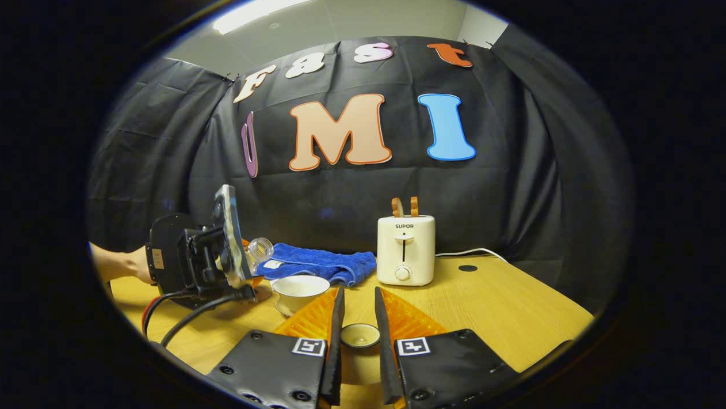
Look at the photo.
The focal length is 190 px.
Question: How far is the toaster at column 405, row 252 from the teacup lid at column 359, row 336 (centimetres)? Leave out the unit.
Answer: 28.2

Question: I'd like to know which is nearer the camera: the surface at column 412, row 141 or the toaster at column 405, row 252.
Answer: toaster at column 405, row 252

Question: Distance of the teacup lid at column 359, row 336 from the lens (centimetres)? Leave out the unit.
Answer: 8.5

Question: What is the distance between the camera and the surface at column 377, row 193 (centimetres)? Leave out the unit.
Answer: 59.8

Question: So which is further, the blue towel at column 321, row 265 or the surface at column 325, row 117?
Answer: surface at column 325, row 117

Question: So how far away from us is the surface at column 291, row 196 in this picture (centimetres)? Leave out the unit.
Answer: 67.8

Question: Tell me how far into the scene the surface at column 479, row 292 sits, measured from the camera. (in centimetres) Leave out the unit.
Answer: 27.7

